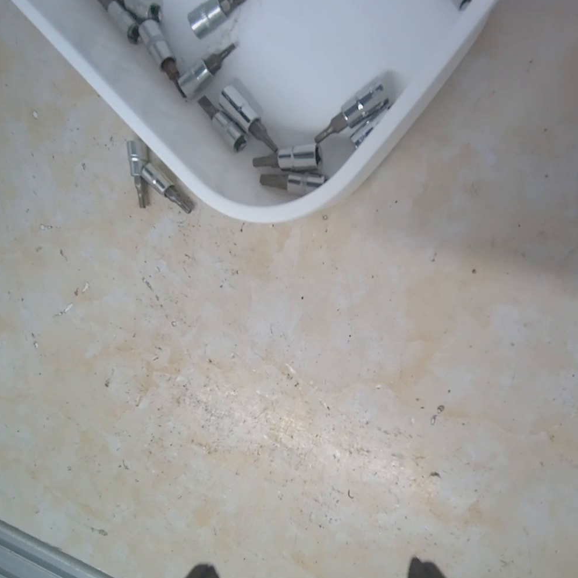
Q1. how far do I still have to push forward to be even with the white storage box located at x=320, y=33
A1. I'd say 6.9 inches.

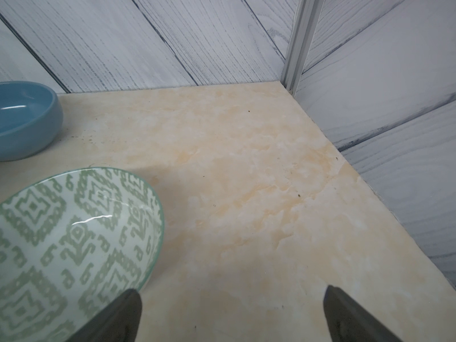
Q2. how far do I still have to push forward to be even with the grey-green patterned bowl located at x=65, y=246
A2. I'd say 2.1 inches.

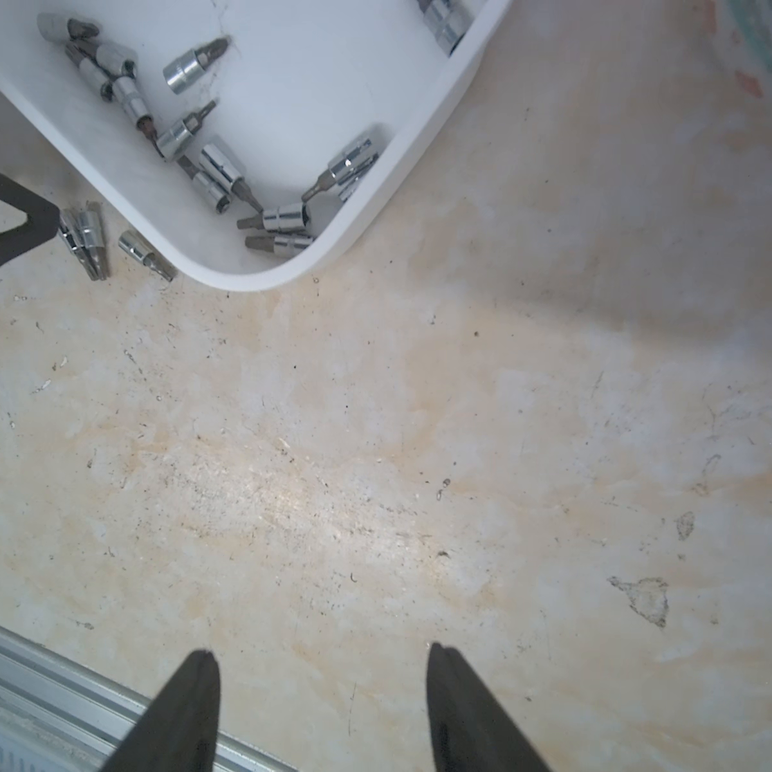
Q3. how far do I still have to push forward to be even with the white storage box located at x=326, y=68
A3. I'd say 7.0 inches.

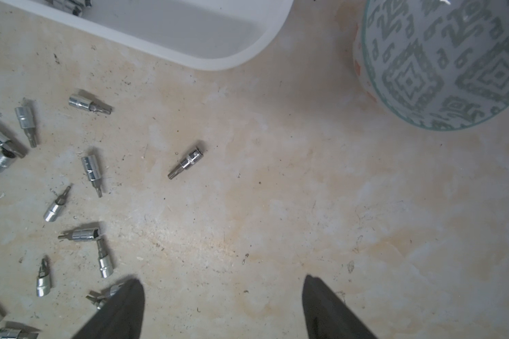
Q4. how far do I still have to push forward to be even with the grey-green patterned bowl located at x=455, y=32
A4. I'd say 5.4 inches.

